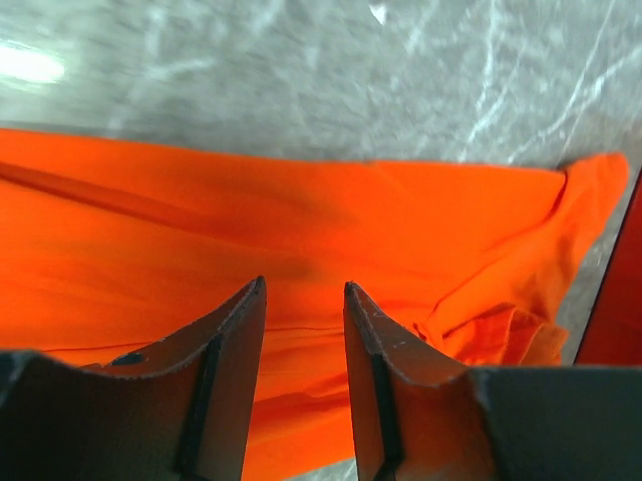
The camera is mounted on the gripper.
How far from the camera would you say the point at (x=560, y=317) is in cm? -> 40.0
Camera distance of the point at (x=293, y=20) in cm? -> 18.1
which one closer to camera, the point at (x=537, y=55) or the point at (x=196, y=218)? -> point at (x=196, y=218)
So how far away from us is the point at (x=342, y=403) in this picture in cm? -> 25.4
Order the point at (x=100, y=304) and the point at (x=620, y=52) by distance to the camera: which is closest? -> point at (x=100, y=304)
